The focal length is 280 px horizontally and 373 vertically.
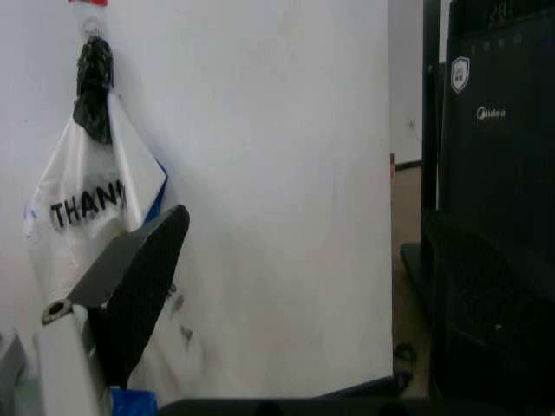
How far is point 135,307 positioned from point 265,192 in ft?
1.498

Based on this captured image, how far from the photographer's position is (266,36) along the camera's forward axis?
0.494 m

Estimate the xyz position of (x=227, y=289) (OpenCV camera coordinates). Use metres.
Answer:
(-0.093, 0.116, 0.553)

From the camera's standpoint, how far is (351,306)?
60.2 centimetres

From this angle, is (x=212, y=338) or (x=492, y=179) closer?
(x=492, y=179)

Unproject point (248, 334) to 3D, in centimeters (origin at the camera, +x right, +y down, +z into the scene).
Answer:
(-5.5, 19.0, 57.5)

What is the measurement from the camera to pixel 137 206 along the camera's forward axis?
379mm

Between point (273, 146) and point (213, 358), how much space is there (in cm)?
34.1

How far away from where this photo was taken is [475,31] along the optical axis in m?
0.458

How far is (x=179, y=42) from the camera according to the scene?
0.474 meters

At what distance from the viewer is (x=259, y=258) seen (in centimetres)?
55.4

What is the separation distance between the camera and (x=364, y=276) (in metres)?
0.596

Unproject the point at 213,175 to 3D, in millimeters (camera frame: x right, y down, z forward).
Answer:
(-112, -47, 517)

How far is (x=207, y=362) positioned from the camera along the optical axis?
1.873 feet

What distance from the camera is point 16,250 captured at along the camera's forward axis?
1.586 feet

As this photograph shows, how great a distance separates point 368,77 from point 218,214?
0.343 meters

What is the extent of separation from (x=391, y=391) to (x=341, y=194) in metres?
0.372

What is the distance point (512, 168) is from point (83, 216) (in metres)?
0.679

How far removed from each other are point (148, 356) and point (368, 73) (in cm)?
56.4

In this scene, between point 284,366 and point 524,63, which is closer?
point 524,63
